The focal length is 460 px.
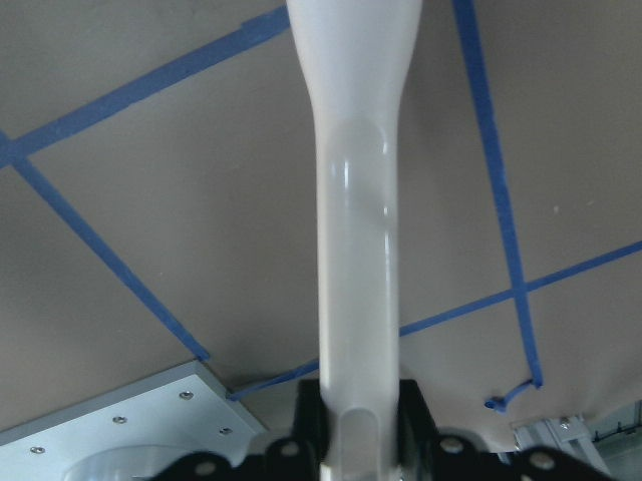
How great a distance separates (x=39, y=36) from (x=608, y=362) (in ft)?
1.608

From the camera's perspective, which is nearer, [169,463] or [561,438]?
[169,463]

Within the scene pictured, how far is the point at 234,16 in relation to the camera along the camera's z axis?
214 mm

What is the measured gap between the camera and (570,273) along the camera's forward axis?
344 mm

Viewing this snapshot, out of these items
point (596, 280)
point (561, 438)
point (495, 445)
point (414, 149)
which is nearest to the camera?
point (414, 149)

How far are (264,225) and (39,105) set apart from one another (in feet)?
0.431

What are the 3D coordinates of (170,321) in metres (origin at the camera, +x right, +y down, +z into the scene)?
(-0.109, 0.058, 0.323)

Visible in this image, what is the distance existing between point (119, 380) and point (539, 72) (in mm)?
354

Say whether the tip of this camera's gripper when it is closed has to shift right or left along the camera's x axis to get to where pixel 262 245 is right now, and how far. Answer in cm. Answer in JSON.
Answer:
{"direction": "left", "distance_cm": 5.2}

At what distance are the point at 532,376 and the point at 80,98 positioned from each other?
412 mm

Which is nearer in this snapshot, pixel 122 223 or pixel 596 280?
pixel 122 223

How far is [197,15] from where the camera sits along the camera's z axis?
0.211m

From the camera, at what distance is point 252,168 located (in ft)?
0.858

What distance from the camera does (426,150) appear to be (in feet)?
0.877

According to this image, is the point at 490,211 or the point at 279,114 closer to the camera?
the point at 279,114

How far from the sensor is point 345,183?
0.405 ft

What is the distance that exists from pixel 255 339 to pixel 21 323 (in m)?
0.156

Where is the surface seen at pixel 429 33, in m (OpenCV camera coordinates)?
(0.051, -0.101, 0.229)

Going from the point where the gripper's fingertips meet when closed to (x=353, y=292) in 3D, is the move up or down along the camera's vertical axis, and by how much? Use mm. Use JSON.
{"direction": "up", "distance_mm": 45}

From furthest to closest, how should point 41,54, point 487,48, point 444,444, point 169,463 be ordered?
point 169,463 > point 487,48 > point 41,54 > point 444,444

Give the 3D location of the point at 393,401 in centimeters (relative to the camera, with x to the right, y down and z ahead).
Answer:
(1.9, 4.7, 13.3)

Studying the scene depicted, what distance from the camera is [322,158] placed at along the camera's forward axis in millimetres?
127

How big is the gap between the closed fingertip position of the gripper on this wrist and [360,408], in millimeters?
33

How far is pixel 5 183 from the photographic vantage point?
247 mm

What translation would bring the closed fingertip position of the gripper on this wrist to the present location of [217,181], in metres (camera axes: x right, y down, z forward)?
(-0.073, -0.092, 0.104)

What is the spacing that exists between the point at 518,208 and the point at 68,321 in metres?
0.307

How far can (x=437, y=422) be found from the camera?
44.8 cm
